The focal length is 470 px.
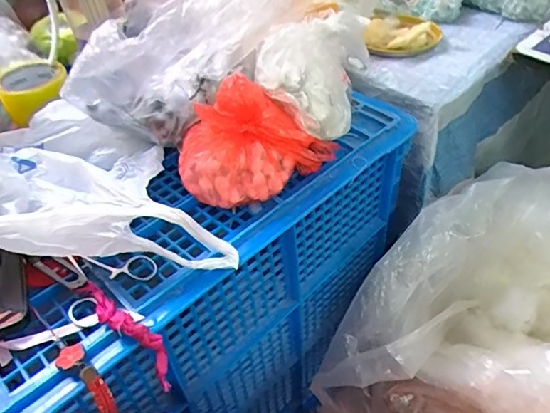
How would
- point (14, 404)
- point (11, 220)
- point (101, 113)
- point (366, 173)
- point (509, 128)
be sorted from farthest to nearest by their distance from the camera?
point (509, 128) → point (366, 173) → point (101, 113) → point (11, 220) → point (14, 404)

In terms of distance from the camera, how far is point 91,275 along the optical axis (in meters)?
0.451

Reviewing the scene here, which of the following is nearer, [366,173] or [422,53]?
[366,173]

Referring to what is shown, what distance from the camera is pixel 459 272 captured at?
614 mm

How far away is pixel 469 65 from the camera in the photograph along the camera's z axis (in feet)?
2.234

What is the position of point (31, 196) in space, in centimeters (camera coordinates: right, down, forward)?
(-24.8, -1.0, 47.4)

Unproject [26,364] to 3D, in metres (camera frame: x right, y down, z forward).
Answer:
(-0.208, 0.132, 0.390)

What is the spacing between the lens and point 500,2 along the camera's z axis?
2.526 feet

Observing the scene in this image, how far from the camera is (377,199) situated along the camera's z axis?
2.106ft

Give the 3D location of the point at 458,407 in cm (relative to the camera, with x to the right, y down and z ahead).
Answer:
(21.7, 23.8, 55.0)

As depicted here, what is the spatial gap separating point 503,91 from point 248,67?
0.415 m

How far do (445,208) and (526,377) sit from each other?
209mm

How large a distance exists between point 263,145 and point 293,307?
0.719 ft

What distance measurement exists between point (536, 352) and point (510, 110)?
405 millimetres

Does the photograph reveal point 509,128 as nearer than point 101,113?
No

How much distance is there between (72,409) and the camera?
1.308 feet

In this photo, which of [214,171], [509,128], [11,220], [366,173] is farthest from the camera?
[509,128]

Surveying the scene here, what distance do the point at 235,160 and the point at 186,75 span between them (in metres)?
0.114

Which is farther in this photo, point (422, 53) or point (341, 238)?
point (422, 53)

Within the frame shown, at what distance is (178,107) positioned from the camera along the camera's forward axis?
0.522 metres

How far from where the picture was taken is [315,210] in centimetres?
53.0

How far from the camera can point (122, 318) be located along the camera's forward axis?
15.35 inches

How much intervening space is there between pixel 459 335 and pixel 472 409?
13.9 centimetres
